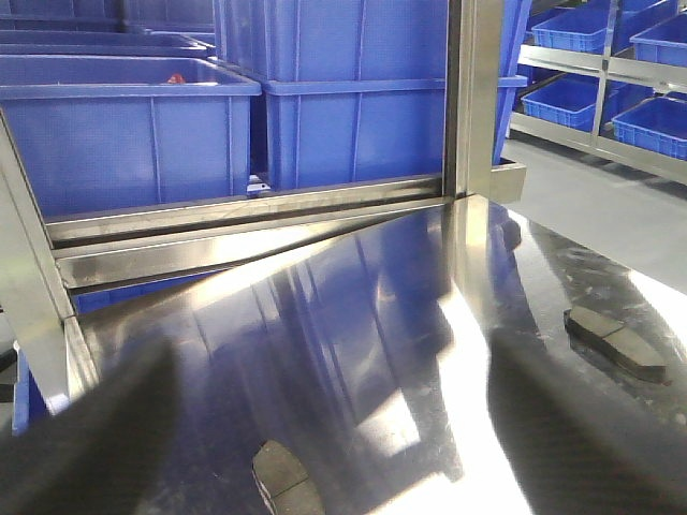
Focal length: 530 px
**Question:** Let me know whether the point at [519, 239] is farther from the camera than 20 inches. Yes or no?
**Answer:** yes

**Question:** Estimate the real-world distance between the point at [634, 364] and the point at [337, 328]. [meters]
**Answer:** about 0.276 meters

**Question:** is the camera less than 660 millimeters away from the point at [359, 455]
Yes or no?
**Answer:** yes

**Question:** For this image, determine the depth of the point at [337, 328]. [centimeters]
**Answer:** about 56.1 centimeters

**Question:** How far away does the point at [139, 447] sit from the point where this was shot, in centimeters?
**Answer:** about 8.3 centimeters

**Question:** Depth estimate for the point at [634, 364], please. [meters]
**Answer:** about 0.473 meters

